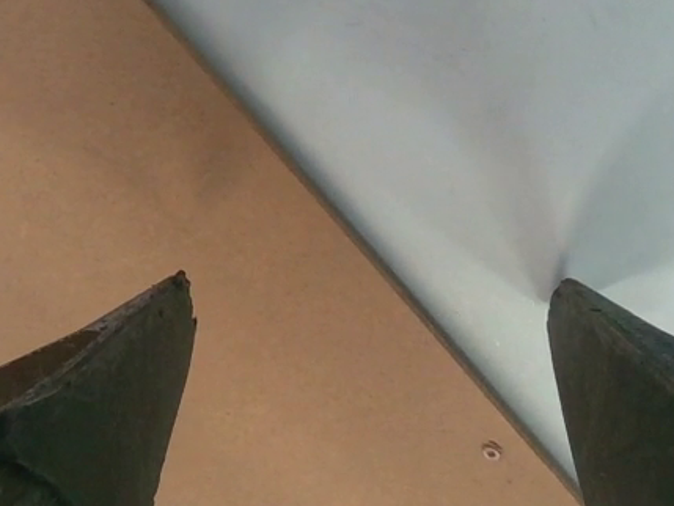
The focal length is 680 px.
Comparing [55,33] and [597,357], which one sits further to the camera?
[55,33]

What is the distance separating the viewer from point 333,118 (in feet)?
0.47

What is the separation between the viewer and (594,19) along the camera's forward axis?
0.376 feet

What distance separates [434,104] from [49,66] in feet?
0.31

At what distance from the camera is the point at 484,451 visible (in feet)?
0.60

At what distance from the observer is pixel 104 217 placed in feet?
0.61

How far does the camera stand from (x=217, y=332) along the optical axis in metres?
0.19

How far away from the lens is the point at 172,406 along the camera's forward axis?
13.9cm

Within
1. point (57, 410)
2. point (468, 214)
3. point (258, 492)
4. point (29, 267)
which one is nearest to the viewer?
point (57, 410)

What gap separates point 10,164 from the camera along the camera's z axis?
0.616 feet

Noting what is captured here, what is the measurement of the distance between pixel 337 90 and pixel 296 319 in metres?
0.07

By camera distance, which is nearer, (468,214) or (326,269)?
(468,214)

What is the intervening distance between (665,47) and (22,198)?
167mm

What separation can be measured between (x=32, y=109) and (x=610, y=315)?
0.477 feet

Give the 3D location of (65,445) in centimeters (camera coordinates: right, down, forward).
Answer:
(-3.5, 2.5, 9.1)

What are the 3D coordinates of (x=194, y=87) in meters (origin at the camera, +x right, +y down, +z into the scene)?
(-0.032, -0.037, 0.151)

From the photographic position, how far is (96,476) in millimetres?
101

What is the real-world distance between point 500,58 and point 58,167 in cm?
11.9

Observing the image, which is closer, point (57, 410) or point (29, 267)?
point (57, 410)

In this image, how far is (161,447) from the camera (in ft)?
0.43

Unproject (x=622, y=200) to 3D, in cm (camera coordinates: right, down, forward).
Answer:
(5.7, -1.1, 13.1)

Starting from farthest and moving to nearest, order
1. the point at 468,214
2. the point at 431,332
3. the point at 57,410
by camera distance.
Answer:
the point at 431,332 → the point at 468,214 → the point at 57,410

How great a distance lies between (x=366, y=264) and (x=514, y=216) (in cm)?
3.8
